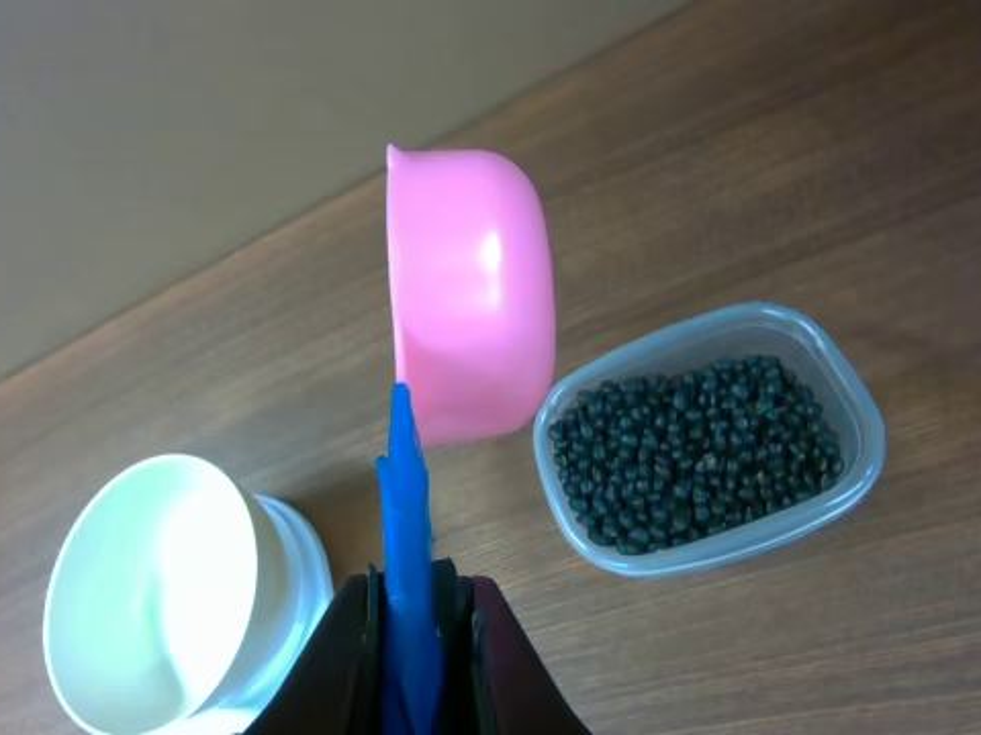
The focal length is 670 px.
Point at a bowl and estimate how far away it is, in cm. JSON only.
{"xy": [742, 329], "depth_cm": 35.7}
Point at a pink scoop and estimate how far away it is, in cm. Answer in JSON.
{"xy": [464, 221], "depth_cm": 13.1}
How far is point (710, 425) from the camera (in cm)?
36.9
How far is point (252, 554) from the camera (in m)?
0.381
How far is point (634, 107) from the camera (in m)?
0.517
